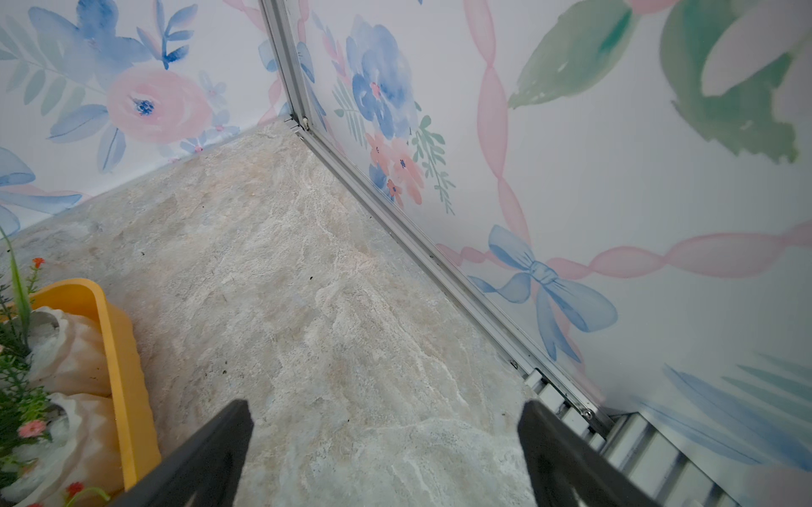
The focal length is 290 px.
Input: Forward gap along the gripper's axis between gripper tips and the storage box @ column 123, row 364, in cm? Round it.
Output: 16
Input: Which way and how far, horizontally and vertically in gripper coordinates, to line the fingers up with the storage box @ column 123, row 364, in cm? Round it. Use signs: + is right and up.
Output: [-28, -15]
